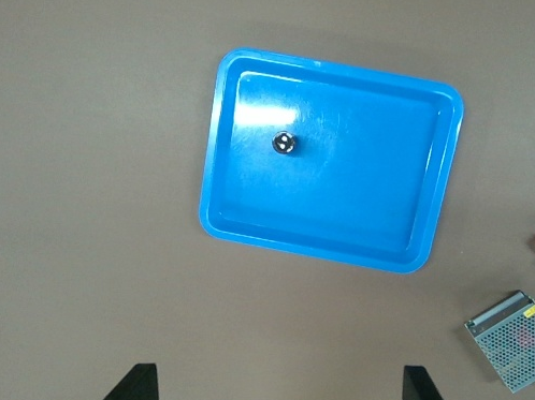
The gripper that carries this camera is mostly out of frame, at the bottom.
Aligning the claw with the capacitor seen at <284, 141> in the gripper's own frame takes 2.0cm left and 14.8cm up.
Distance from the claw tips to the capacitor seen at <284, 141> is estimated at 42.9cm.
